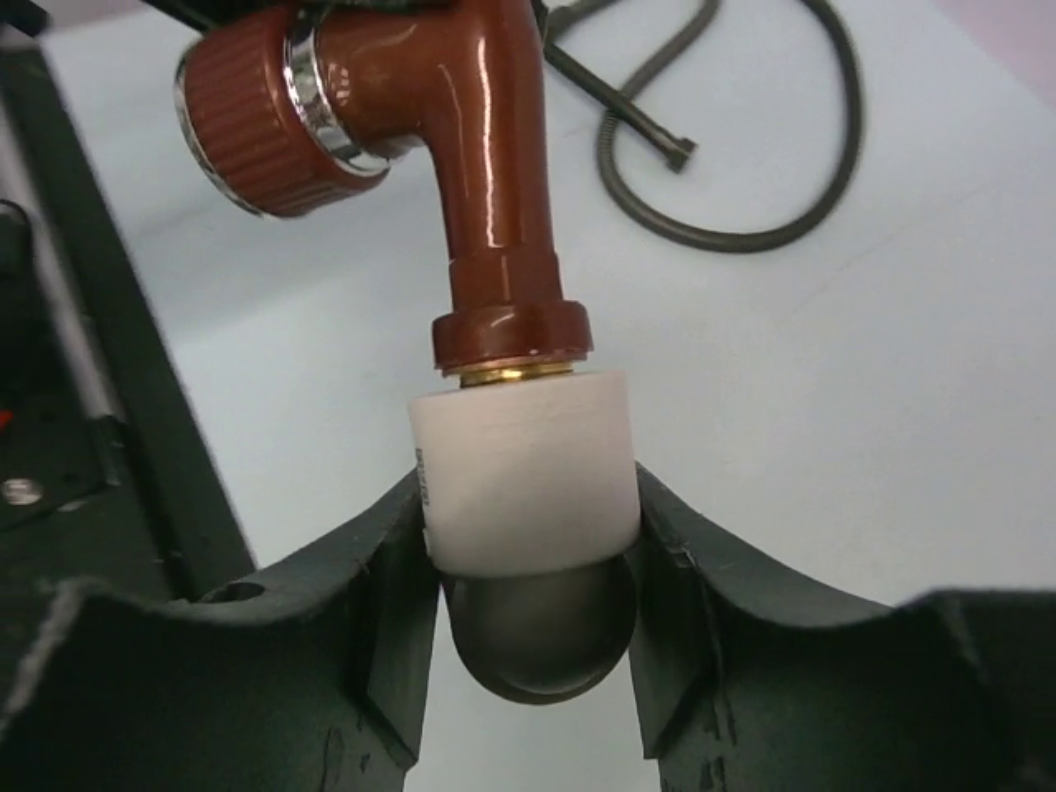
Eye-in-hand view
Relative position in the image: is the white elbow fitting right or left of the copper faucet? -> Right.
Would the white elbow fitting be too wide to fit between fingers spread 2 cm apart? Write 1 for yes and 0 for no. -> 1
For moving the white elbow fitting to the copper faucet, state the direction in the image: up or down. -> Up.
